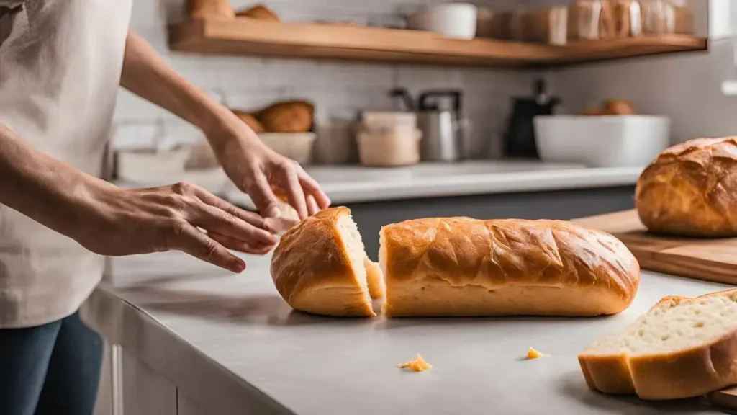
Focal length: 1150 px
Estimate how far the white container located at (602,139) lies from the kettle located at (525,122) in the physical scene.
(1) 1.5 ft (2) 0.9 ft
(1)
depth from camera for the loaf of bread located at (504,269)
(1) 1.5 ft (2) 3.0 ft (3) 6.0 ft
(2)
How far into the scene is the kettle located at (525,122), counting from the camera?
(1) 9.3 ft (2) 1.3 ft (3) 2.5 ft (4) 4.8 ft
(1)
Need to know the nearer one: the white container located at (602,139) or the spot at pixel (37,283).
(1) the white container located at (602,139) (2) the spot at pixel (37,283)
(2)
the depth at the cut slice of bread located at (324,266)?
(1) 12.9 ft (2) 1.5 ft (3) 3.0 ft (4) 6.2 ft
(3)
